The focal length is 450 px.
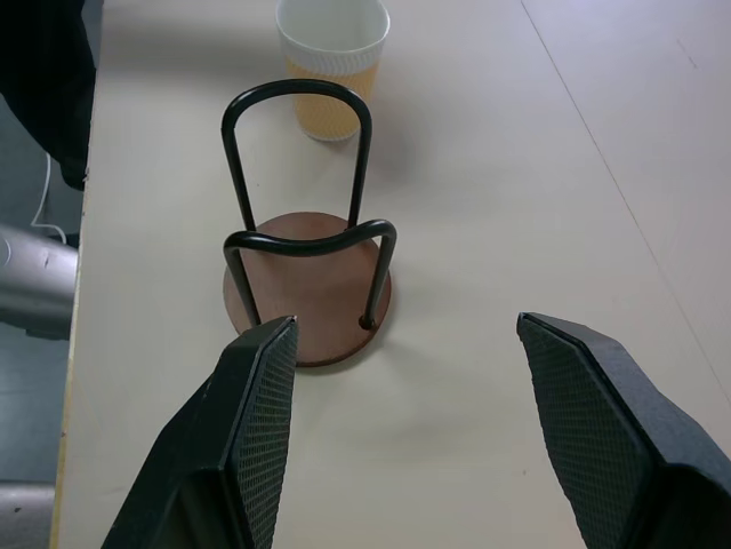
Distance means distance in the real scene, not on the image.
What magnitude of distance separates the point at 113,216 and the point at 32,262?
9.03 inches

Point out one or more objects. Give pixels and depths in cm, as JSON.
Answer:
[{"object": "holder", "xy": [310, 275], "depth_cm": 28.6}]

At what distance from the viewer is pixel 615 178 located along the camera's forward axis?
363 millimetres

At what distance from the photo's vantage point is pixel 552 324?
91mm

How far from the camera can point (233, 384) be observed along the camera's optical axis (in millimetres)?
71

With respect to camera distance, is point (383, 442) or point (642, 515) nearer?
point (642, 515)

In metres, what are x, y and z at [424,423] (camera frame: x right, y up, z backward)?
(0.037, -0.086, -0.259)

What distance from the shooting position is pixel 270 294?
277 mm

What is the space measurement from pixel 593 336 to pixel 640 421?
0.021m

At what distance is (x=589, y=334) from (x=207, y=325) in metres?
0.233

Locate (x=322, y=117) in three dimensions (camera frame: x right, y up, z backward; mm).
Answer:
(-27, 113, -322)

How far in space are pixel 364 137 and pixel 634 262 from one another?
0.233 meters

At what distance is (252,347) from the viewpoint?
3.16 inches

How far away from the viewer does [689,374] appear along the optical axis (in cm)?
29.6

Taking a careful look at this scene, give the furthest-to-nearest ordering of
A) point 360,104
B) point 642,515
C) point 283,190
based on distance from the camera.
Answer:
1. point 283,190
2. point 360,104
3. point 642,515

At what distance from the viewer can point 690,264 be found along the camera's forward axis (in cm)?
33.4

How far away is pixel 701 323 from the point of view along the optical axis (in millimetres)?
314

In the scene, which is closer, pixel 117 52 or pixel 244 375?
pixel 244 375
